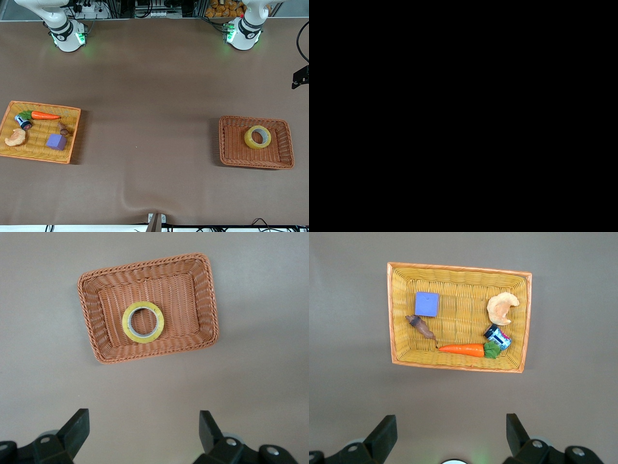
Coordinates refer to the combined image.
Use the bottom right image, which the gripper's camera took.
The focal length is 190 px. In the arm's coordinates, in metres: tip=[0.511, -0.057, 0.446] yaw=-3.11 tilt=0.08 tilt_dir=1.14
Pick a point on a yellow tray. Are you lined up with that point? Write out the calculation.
Yellow tray: pixel (458, 268)
Spot straight below the gripper: (464, 341)
Error right in the image ≈ -0.014 m
Error up in the image ≈ 0.206 m
Image right, in the arm's axes = (cos(yaw), sin(yaw)) = (cos(-3.11), sin(-3.11)) = (-1.000, -0.032)
Image up, in the arm's axes = (-sin(yaw), cos(yaw)) = (0.032, -1.000)
Move = error right × image right + error up × image up = -0.014 × (-1.000, -0.032) + 0.206 × (0.032, -1.000) = (0.021, -0.206) m
Target = tip + move = (0.511, -0.057) + (0.021, -0.206) = (0.532, -0.263) m
Length of the move = √(0.021² + (-0.206)²) = 0.207 m
Lined up (within 0.02 m)? 0.207 ≥ 0.02, so no
